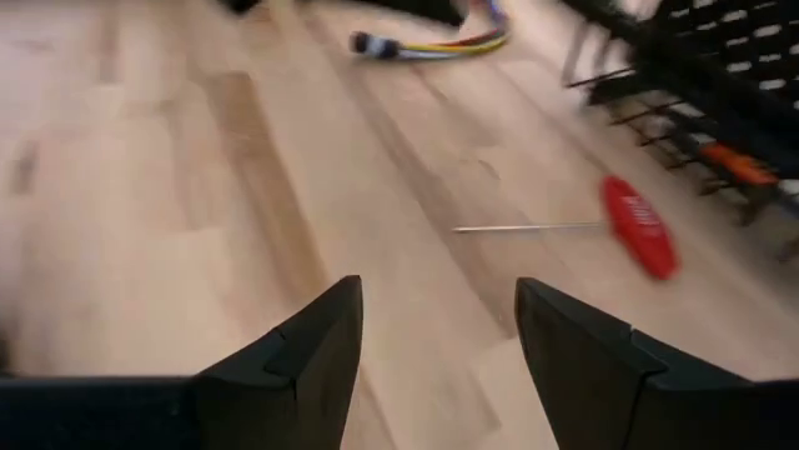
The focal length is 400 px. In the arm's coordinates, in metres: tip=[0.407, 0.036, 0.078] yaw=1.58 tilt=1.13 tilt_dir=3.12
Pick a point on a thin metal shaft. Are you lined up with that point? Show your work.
Thin metal shaft: pixel (539, 226)
Where the gripper would land, going straight down: (414, 407)
Offset right in the image ~ 0.077 m
Offset up in the image ~ 0.109 m
Image right, in the arm's axes = (cos(yaw), sin(yaw)) = (cos(1.58), sin(1.58)) = (-0.009, 1.000)
Image up, in the arm's axes = (-sin(yaw), cos(yaw)) = (-1.000, -0.009)
Move = offset right * image right + offset up * image up = 0.077 * (-0.009, 1.000) + 0.109 * (-1.000, -0.009) = (-0.110, 0.076) m
Target = tip + move = (0.407, 0.036) + (-0.110, 0.076) = (0.297, 0.112) m
Distance to move = sqrt((-0.110)**2 + 0.076**2) = 0.134 m
Lined up (within 0.02 m)? 0.134 >= 0.02, so no
